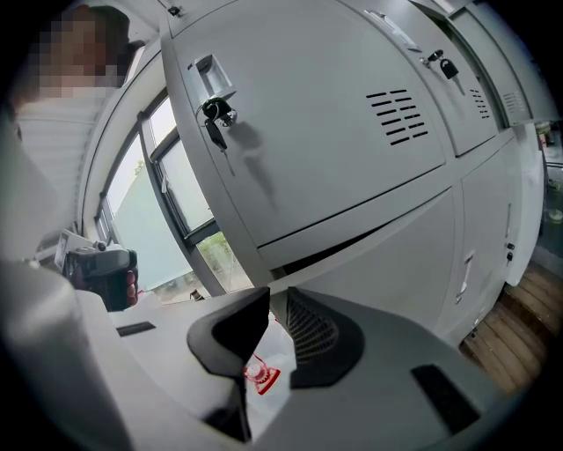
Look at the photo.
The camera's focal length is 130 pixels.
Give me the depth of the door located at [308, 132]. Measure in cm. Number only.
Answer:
11.1
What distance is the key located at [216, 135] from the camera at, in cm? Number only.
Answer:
8.8
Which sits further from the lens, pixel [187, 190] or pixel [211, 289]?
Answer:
pixel [211, 289]
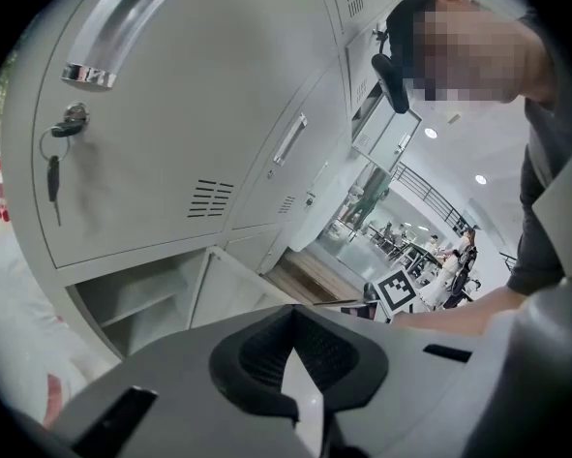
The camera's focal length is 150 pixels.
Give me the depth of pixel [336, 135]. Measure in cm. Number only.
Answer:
42.2
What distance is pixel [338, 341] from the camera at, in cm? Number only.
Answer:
6.1
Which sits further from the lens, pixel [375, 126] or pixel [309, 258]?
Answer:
pixel [309, 258]
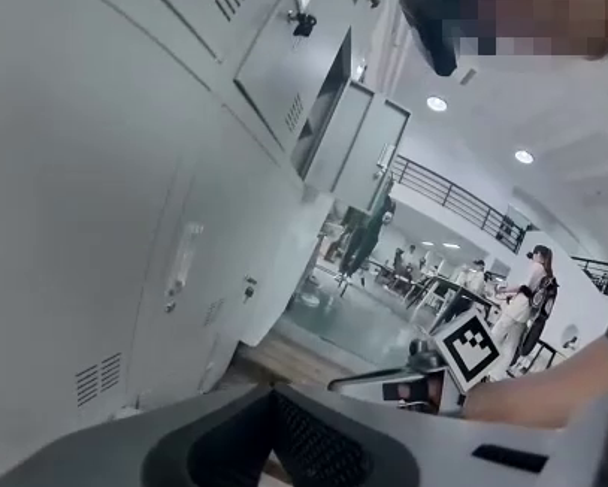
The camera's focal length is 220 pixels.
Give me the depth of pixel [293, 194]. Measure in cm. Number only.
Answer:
70.3
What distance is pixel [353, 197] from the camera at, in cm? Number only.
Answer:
81.5
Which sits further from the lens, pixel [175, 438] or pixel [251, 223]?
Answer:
pixel [251, 223]
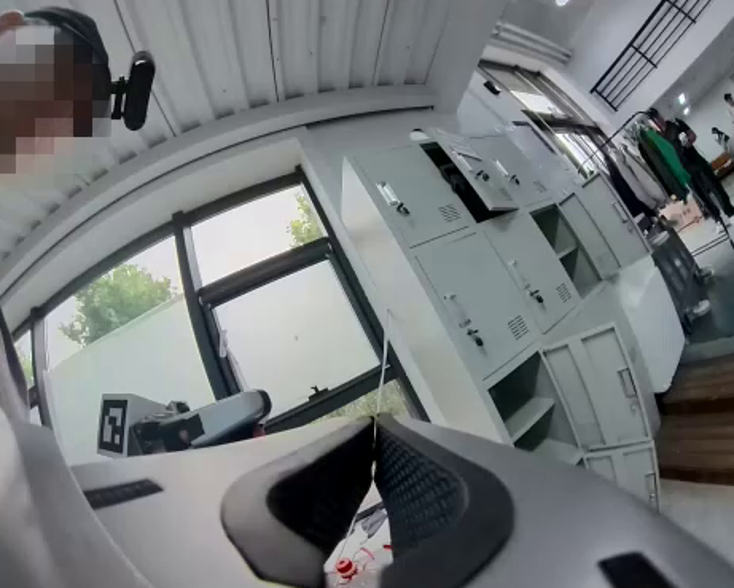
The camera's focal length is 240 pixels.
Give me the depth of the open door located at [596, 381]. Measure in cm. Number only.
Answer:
52.7
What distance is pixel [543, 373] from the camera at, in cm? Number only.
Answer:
69.6
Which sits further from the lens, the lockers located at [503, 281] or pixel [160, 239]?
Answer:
pixel [160, 239]
